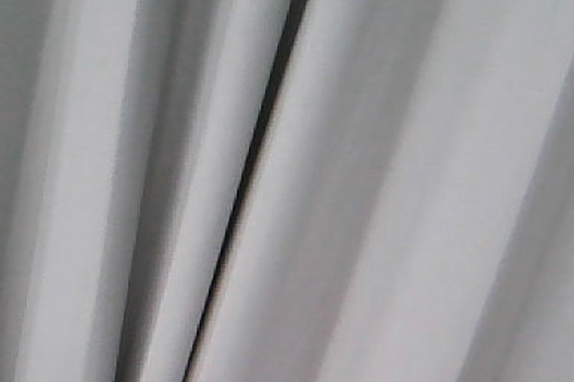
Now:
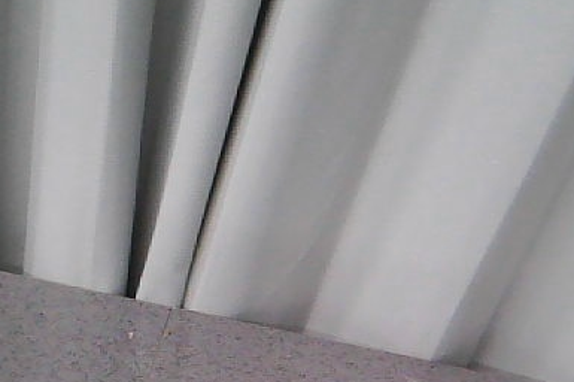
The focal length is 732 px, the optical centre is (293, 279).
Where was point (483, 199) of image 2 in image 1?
[430, 380]
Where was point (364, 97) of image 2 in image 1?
[319, 294]
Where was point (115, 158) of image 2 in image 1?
[97, 352]
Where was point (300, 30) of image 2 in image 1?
[261, 241]
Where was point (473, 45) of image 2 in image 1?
[409, 250]
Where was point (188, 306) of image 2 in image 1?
out of view
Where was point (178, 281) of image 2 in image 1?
out of view
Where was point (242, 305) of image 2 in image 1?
out of view
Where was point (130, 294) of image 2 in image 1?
out of view
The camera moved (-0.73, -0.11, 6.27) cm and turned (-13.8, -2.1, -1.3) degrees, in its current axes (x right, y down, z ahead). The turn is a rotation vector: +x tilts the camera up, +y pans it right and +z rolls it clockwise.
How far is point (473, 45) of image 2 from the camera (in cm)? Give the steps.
Match in image 1: (409, 250)
Lens distortion: small
Without the rotation = (409, 250) rotated by (13.8, 2.1, 1.3) degrees = (445, 70)
Disparity in x = 445 - 473 = -28 px
Pixels from centre = 445 - 293 = 152 px
Depth = (focal length × move right - pixels from centre × move ahead) / disparity = (732 × (-0.73) - 152 × 6.27) / (-28) = (-534.36 - 953.04) / (-28) = -1487.4 / (-28) = 53.1 cm
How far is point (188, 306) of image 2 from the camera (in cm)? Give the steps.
Match in image 1: out of view, so can't triangulate
Depth ≈ 66.0 cm
